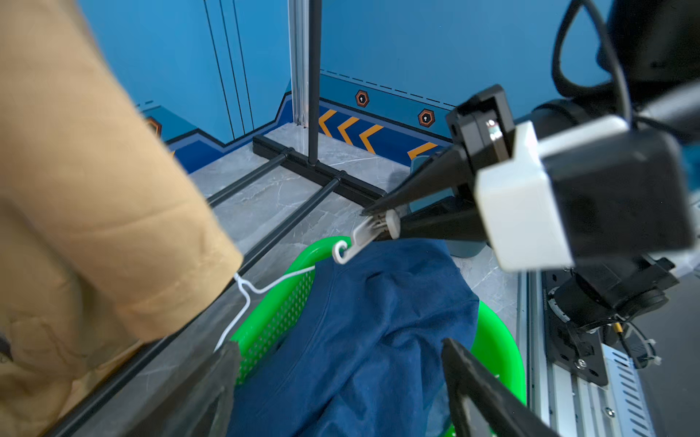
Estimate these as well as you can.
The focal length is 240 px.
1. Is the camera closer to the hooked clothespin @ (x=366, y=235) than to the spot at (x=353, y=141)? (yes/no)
Yes
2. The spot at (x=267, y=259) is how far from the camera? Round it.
43 centimetres
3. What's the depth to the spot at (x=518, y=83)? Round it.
53 centimetres
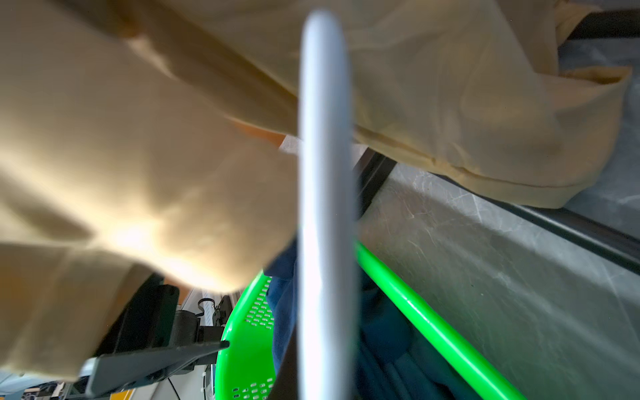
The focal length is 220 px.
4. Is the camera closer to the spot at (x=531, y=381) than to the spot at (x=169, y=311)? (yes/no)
Yes
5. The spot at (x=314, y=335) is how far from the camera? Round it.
7 centimetres
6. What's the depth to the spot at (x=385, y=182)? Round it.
33 centimetres
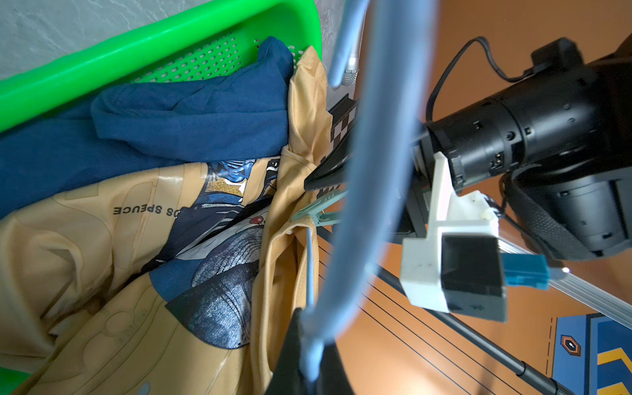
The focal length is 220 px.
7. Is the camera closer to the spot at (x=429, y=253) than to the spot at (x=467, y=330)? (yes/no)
Yes
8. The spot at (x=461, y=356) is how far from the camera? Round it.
58 centimetres
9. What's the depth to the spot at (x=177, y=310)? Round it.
16 centimetres
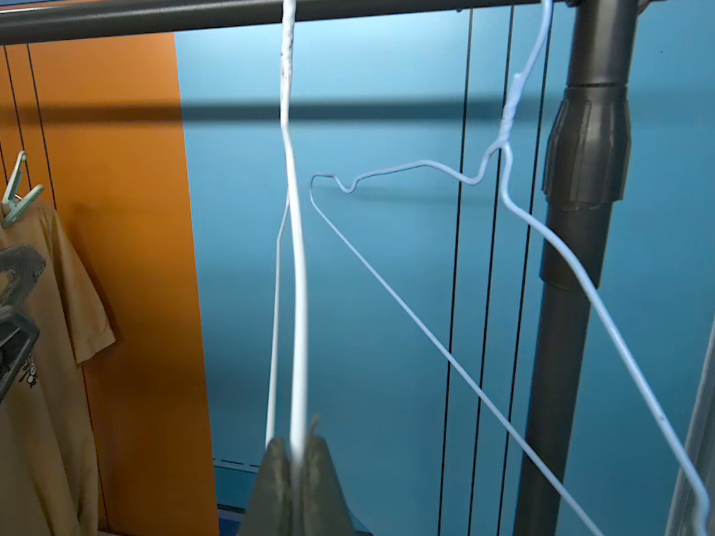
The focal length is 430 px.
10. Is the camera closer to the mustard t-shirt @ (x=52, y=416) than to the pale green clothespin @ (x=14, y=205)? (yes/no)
No
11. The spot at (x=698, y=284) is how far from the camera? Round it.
50 centimetres
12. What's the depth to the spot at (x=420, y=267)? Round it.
52 centimetres
